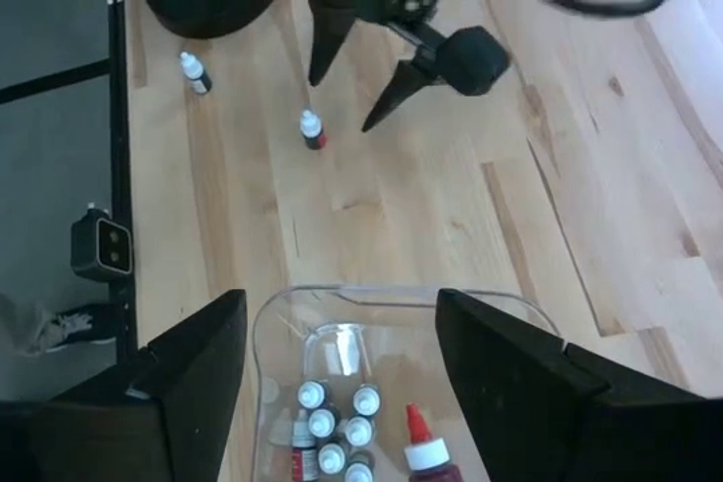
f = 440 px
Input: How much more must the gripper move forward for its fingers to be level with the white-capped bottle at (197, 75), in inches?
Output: 13.6 inches ahead.
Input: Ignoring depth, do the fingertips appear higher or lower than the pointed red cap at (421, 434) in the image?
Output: The fingertips are higher in the image.
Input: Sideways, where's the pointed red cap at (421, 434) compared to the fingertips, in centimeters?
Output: Probably 6.4 centimeters to the right.
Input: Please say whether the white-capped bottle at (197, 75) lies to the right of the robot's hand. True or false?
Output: False
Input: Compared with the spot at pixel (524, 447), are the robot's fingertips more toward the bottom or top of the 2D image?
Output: The robot's fingertips are closer to the top edge than the spot at pixel (524, 447).
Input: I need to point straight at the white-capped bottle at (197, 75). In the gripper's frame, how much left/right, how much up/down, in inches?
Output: You'd move 4.7 inches to the left and 2.2 inches up.
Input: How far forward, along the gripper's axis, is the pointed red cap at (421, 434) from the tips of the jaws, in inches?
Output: About 5.2 inches along the axis.
